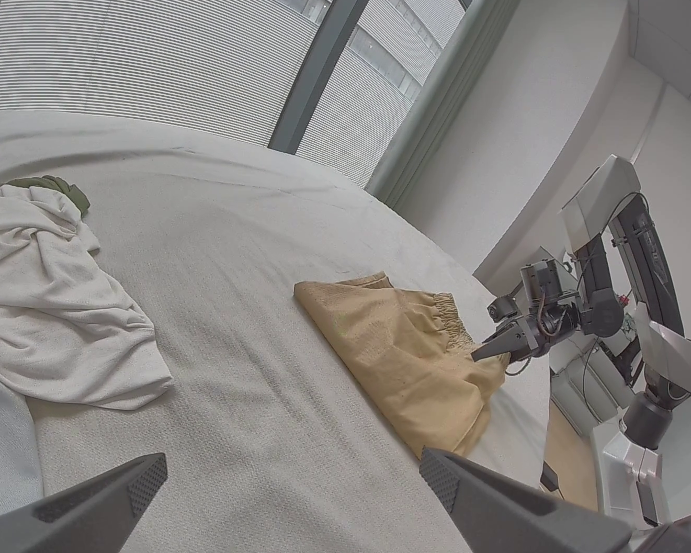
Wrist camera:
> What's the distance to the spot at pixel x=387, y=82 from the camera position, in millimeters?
1494 millimeters
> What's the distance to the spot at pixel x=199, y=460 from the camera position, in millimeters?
128 millimeters
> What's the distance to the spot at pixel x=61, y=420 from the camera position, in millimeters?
90 millimeters
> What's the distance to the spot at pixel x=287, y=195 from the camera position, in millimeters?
654 millimeters
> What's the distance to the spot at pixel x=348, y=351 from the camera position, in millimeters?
279 millimeters
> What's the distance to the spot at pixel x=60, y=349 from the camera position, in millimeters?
110 millimeters
